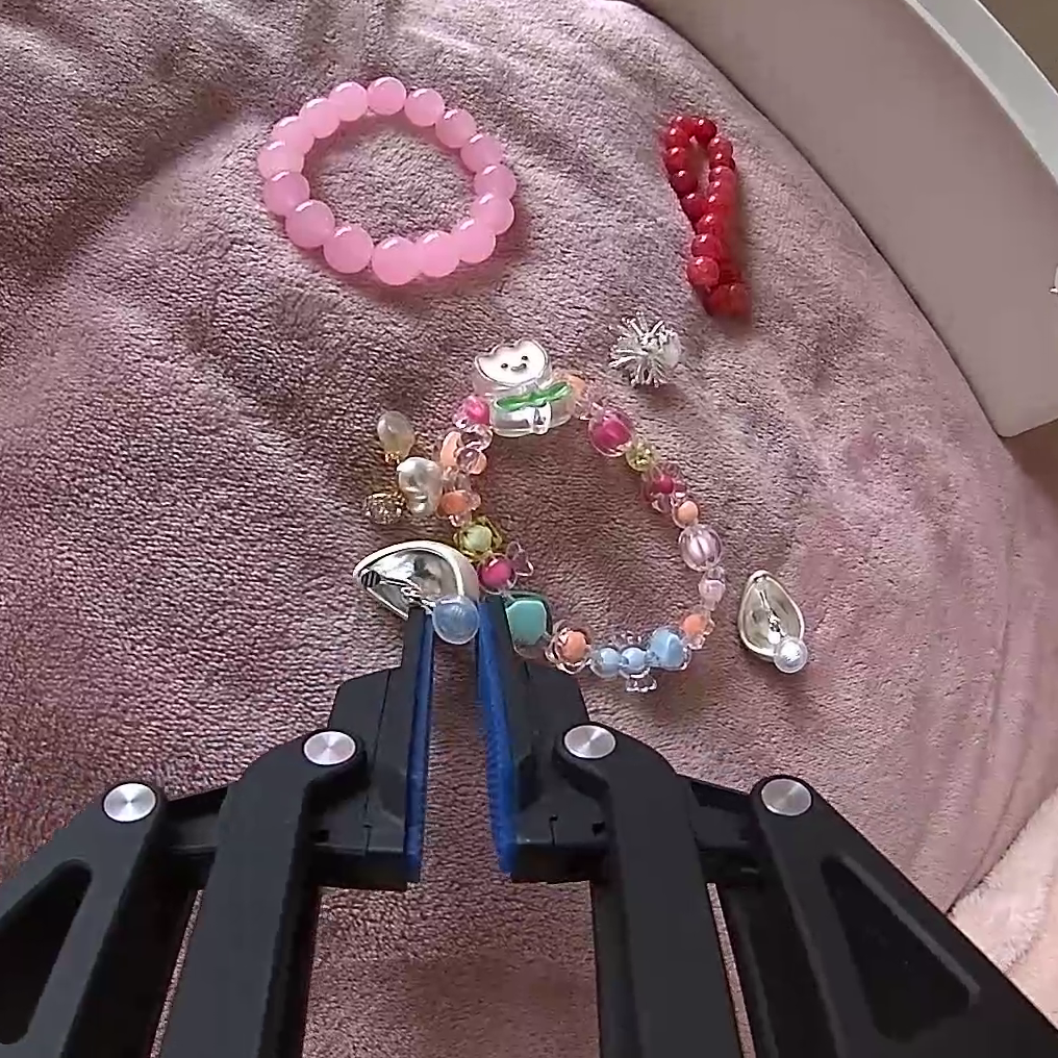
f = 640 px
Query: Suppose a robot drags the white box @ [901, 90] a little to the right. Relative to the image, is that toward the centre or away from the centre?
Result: away from the centre
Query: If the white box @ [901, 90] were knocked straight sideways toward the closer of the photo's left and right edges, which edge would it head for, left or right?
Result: right
